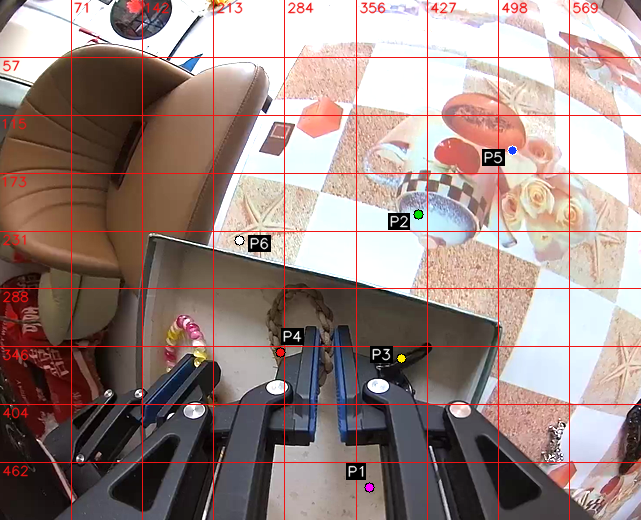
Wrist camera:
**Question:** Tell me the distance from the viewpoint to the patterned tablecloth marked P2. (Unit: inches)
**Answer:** 5.3

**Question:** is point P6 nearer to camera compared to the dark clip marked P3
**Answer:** No

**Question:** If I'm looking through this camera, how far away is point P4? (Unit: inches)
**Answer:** 5.8

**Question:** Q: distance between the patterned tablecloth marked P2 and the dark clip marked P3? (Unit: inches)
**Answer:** 2.9

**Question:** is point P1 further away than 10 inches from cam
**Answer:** No

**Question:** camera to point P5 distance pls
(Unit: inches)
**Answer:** 4.5

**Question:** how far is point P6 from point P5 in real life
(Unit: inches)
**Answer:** 7.1

